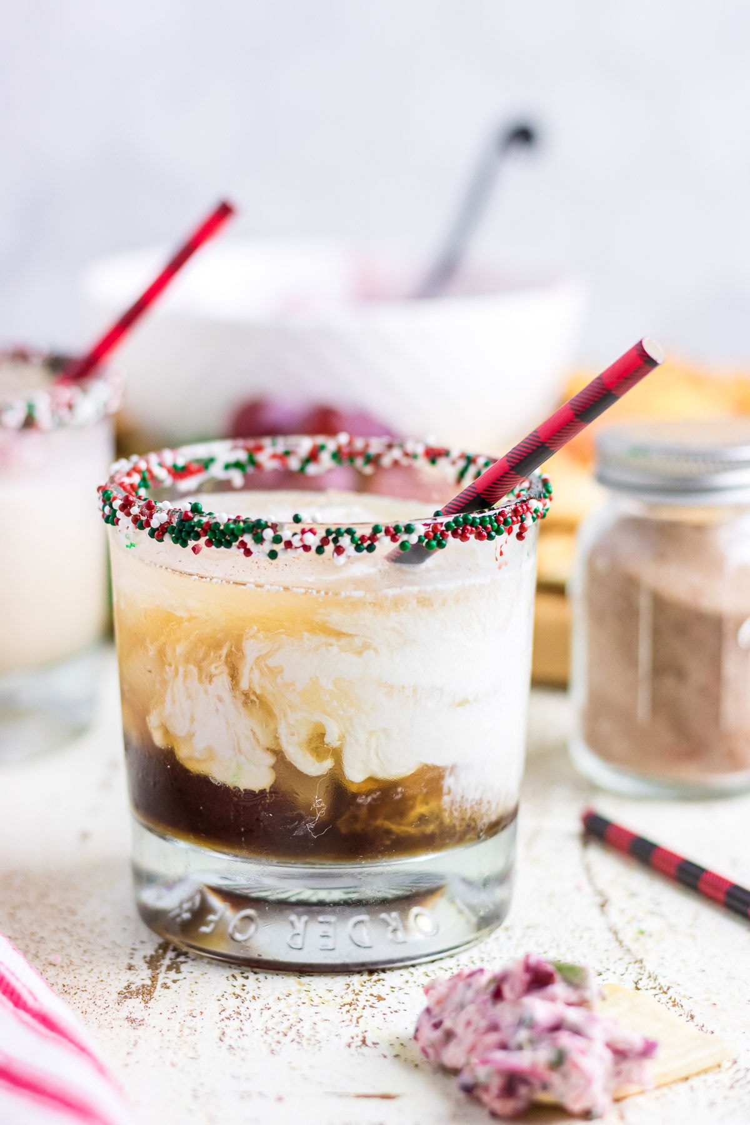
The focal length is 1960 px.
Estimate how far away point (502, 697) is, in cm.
40.1
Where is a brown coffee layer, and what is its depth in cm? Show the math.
Location: (304, 812)
Opposite edges: (132, 795), (509, 822)
Apparent size = √((509 − 132)² + (822 − 795)²) = 378 px
Physical size ≈ 7.6 cm
Depth = focal length × physical size ÷ apparent size = 1960 × 7.6 ÷ 378 = 39.4 cm
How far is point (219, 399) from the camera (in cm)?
60.8
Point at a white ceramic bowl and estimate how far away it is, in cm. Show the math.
Location: (334, 343)
Opposite edges: (98, 323), (570, 360)
Apparent size = √((570 − 98)² + (360 − 323)²) = 473 px
Physical size ≈ 14.8 cm
Depth = focal length × physical size ÷ apparent size = 1960 × 14.8 ÷ 473 = 61.3 cm
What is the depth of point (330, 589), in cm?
38.0
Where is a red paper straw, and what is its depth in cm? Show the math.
Location: (548, 437)
Opposite edges: (390, 560), (658, 344)
Apparent size = √((658 − 390)² + (560 − 344)²) = 344 px
Physical size ≈ 6.8 cm
Depth = focal length × physical size ÷ apparent size = 1960 × 6.8 ÷ 344 = 38.7 cm
